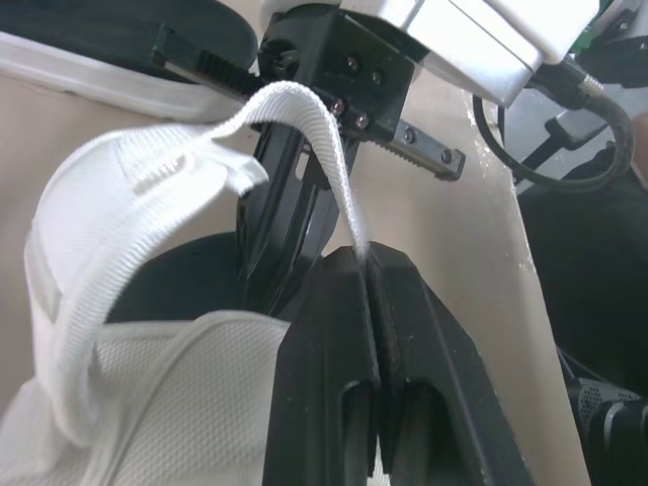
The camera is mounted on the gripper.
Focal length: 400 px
If I drew a straight line from the white strap at [305, 128] to the spot at pixel [236, 265], how long would it be?
[A] 0.155 meters [B] 0.078 meters [C] 0.309 meters
B
Estimate the distance between the camera and the spot at pixel [221, 469].
[A] 0.112 meters [B] 0.079 meters
B
How far from the camera would you say the white strap at [305, 128] is?
[A] 0.084 meters [B] 0.159 meters [C] 0.301 meters [D] 0.044 meters
A
